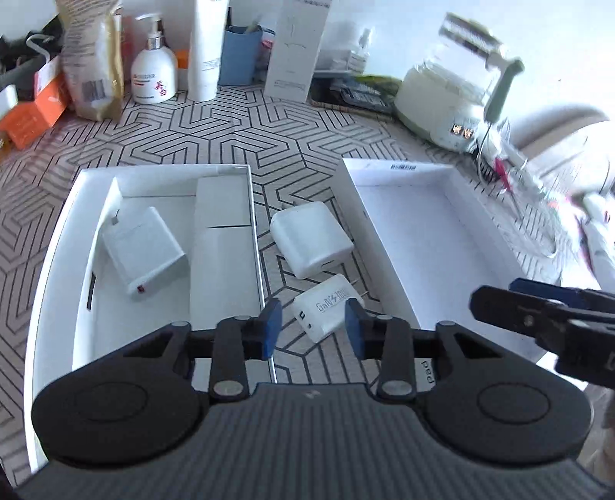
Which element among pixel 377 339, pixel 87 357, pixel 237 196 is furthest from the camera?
pixel 237 196

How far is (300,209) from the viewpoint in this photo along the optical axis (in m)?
0.25

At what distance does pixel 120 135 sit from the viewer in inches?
11.86

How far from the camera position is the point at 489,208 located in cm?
39.6

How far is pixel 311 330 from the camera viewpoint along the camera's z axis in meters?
0.20

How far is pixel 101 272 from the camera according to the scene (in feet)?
0.61

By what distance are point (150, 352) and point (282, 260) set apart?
0.18 m

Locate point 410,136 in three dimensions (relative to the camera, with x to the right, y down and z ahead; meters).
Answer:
(0.178, -0.181, 0.469)

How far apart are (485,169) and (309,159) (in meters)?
0.33

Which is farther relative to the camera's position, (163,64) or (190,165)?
(163,64)

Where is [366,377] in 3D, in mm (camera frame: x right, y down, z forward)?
(43, 108, 200)

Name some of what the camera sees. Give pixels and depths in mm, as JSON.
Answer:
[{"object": "larger square charger", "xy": [312, 239], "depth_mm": 233}]

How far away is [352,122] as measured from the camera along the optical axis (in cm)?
44.2

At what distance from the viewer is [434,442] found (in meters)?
0.04

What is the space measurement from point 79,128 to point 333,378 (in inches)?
18.04

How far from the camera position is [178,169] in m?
0.24

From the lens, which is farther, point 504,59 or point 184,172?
point 504,59

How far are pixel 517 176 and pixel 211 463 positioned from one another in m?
0.71
